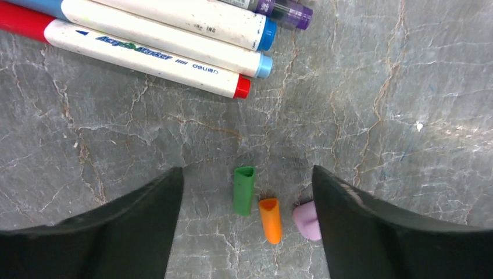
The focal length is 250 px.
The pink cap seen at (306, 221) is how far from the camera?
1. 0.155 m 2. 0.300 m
1. 0.155 m
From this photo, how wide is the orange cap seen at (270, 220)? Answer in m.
0.013 m
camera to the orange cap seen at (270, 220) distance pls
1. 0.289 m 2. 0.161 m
2. 0.161 m
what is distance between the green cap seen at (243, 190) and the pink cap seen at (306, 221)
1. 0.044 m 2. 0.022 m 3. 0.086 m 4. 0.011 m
1. 0.044 m
